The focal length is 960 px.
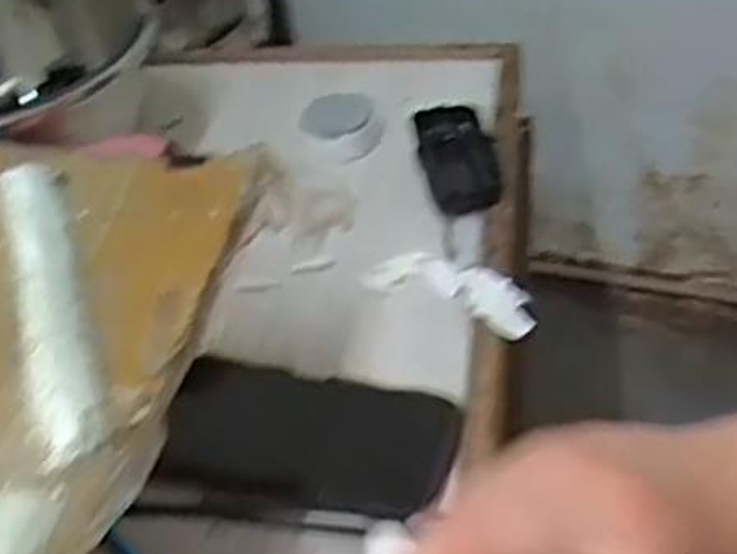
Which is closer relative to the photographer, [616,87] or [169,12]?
[616,87]

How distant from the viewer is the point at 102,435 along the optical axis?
32.4 centimetres

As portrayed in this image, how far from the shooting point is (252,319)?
60.5cm

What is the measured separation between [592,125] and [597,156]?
95 mm

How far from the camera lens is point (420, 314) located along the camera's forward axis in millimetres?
585

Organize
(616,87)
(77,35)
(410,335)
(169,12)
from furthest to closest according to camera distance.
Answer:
(169,12)
(616,87)
(77,35)
(410,335)

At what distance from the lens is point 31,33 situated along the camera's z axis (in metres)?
0.74

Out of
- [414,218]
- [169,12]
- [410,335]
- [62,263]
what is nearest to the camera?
[62,263]

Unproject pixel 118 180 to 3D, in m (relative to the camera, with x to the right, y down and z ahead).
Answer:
(-0.117, -0.045, 0.451)

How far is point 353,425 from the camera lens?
0.65 m

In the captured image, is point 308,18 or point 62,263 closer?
point 62,263

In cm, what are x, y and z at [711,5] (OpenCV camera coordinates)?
(36.1, -28.5, 100.5)

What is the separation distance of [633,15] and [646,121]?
0.958ft

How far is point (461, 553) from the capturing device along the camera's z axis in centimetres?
25.9

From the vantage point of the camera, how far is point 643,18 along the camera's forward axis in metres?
1.10

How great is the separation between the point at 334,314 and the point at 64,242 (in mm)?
222

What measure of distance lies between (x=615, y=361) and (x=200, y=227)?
1.31 metres

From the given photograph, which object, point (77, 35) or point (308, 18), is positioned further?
point (308, 18)

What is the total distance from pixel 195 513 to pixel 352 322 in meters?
0.19

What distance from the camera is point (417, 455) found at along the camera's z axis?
0.64 metres

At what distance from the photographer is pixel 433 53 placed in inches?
33.78

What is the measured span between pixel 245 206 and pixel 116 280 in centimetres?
7.2

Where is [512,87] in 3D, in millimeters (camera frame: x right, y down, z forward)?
(124, -163, 822)
